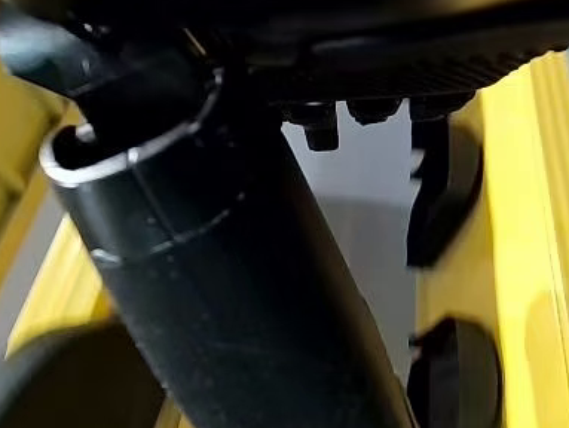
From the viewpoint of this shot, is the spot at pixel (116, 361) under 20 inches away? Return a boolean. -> True
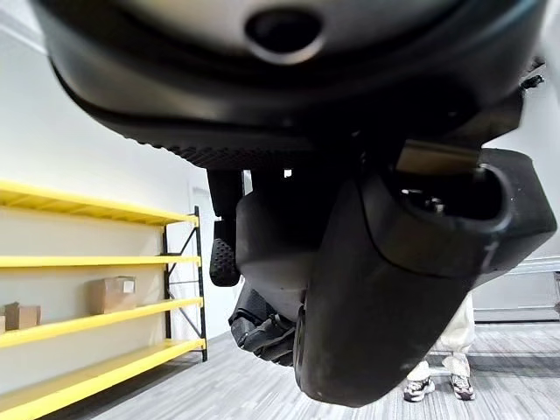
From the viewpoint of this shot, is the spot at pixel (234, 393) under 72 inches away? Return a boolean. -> True
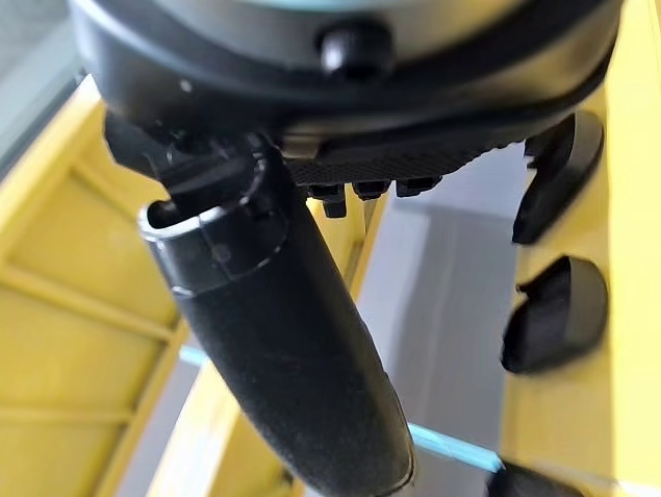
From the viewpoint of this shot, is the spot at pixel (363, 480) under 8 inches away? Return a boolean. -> True
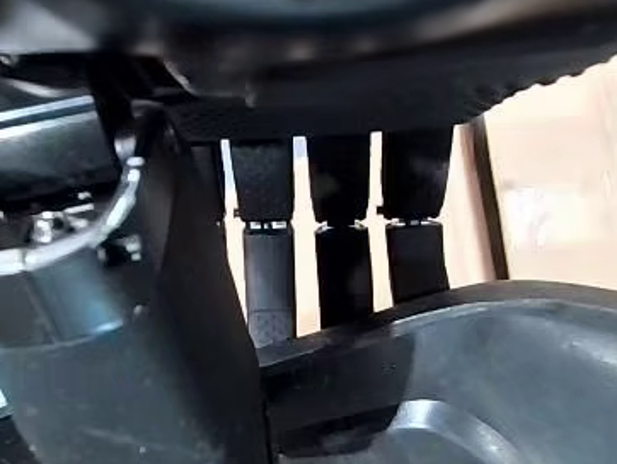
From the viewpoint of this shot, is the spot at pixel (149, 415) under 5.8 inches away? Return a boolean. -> True
